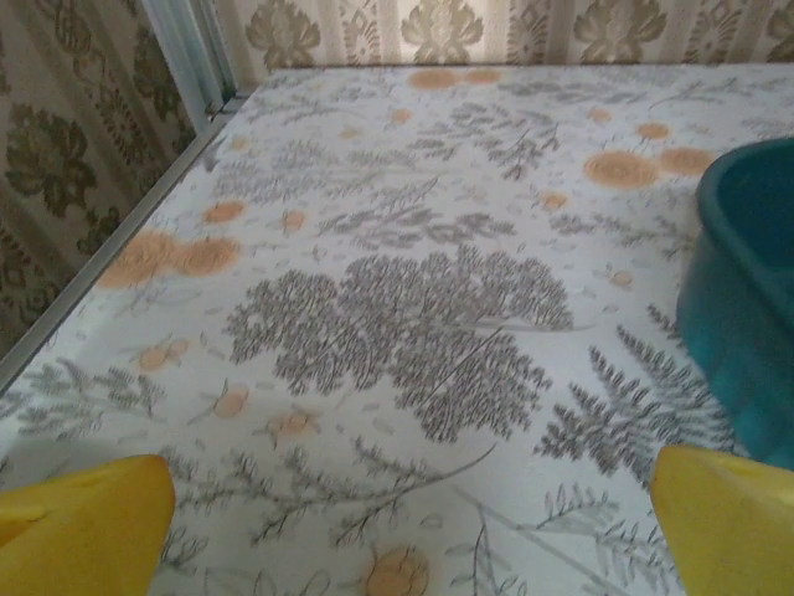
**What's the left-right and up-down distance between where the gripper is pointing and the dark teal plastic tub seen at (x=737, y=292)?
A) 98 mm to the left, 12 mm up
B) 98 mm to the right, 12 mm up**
B) 98 mm to the right, 12 mm up

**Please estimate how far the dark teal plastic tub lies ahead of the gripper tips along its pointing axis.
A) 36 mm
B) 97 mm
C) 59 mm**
C) 59 mm

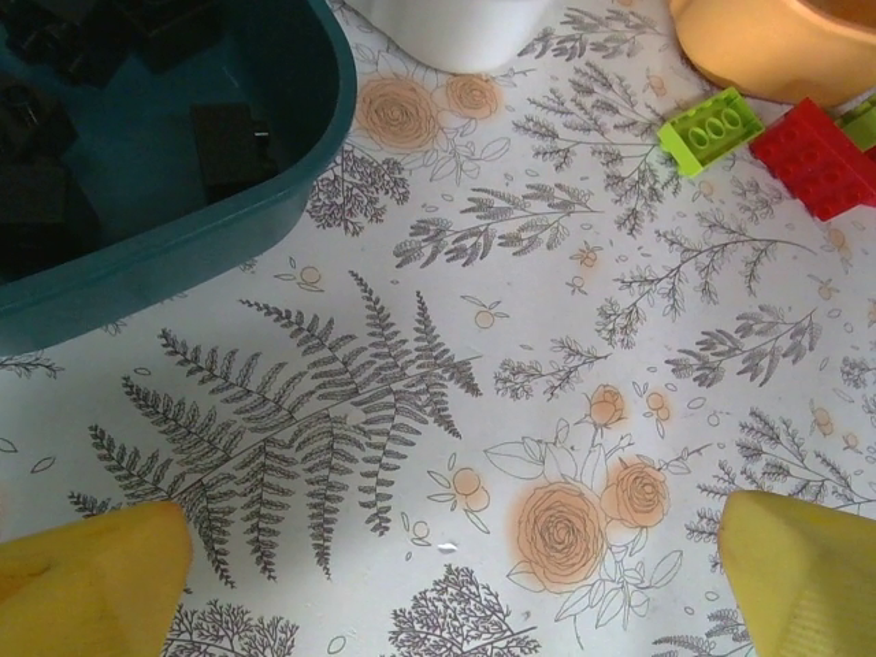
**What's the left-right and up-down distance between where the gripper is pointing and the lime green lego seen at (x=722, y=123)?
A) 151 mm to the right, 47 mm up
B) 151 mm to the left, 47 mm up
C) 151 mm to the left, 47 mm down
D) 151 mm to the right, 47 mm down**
A) 151 mm to the right, 47 mm up

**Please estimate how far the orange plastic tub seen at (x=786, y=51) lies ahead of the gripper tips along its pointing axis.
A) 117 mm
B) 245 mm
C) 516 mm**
B) 245 mm

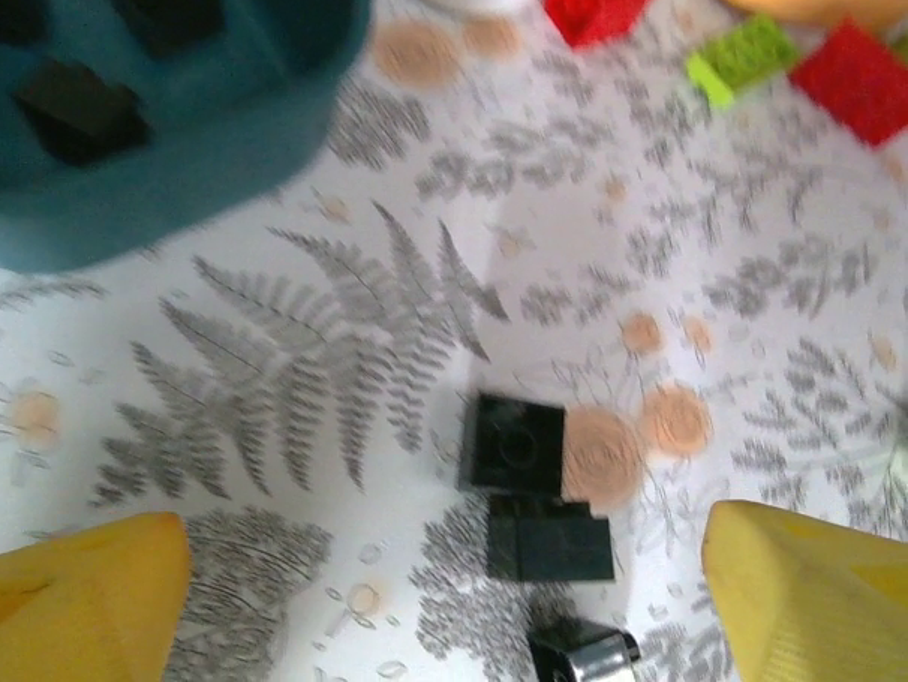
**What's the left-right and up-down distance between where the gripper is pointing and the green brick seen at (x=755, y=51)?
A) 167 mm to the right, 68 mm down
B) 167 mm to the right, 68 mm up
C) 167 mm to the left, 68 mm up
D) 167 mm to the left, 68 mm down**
B) 167 mm to the right, 68 mm up

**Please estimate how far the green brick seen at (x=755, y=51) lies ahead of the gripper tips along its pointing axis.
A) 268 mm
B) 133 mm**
A) 268 mm

